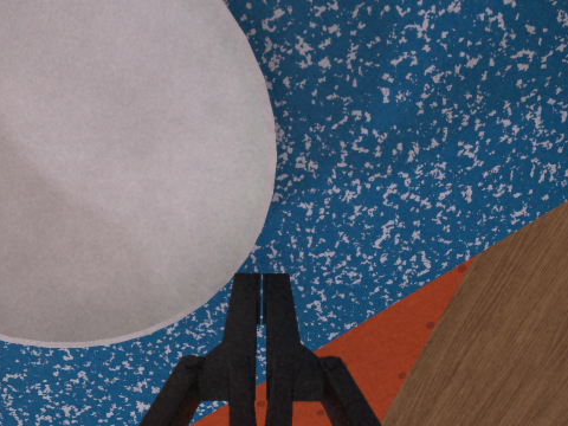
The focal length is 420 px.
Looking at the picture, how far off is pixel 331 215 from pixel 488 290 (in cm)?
112.3

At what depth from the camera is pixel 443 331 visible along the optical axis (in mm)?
1216

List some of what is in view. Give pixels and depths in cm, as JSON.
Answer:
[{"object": "bowl", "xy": [71, 163], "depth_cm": 18.1}]

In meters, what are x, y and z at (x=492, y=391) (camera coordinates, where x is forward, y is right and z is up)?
(1.348, 0.658, -0.563)

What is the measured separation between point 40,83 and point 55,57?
1.3 cm

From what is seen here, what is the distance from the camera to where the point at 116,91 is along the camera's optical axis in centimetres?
17.2

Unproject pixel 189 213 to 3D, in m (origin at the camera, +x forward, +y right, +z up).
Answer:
(0.190, -0.044, 0.000)

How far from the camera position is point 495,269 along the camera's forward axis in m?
1.152

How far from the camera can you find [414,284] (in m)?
0.241

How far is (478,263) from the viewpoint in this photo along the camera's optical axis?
3.725 ft

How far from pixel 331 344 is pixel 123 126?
0.170 metres

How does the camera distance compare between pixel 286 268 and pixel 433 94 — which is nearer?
pixel 433 94

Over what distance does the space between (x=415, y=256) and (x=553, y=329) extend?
1310 millimetres

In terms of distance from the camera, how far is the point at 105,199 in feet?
0.622

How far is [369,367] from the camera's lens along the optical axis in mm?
263

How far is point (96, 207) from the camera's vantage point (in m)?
0.190
